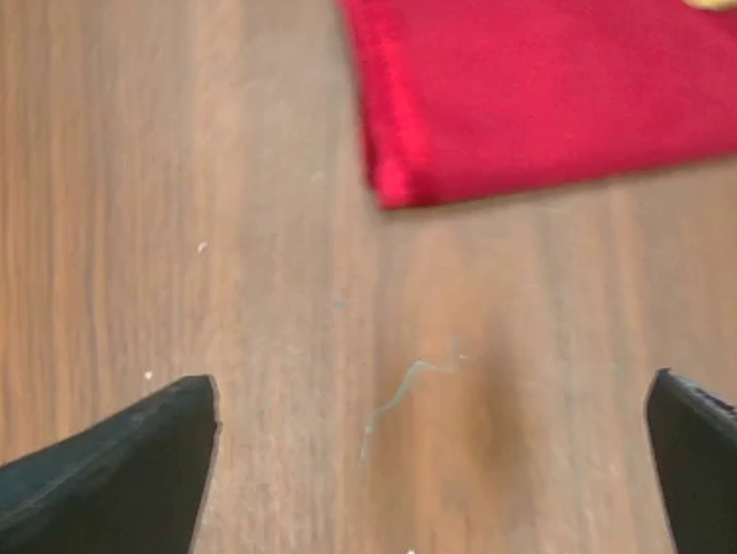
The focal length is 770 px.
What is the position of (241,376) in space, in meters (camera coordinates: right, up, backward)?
(-0.044, -0.035, -0.274)

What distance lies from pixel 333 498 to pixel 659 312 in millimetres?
132

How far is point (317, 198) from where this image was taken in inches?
10.97

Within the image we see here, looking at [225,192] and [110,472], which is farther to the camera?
[225,192]

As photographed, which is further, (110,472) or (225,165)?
(225,165)

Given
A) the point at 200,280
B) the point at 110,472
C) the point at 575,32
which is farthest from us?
the point at 200,280

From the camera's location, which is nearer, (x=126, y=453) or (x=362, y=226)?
(x=126, y=453)

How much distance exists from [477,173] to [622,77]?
59 millimetres

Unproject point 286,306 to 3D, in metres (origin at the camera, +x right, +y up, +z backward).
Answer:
(-0.029, -0.011, -0.276)

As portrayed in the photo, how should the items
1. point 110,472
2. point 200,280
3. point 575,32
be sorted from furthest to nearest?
point 200,280
point 575,32
point 110,472

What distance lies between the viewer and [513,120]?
0.848ft

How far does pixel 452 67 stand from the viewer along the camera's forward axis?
0.259 metres

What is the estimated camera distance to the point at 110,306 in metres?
0.281

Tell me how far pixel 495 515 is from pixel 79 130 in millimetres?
203

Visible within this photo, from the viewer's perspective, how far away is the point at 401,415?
0.268 metres

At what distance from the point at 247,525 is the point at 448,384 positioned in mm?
85

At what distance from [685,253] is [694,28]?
77mm

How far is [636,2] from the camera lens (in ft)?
0.849

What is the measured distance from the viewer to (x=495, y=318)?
10.59 inches

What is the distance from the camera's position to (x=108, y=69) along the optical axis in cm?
29.0

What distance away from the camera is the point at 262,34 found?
28.6 centimetres

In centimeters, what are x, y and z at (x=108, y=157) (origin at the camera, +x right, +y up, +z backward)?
(-9.3, 4.3, -28.6)

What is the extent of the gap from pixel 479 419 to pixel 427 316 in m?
0.041
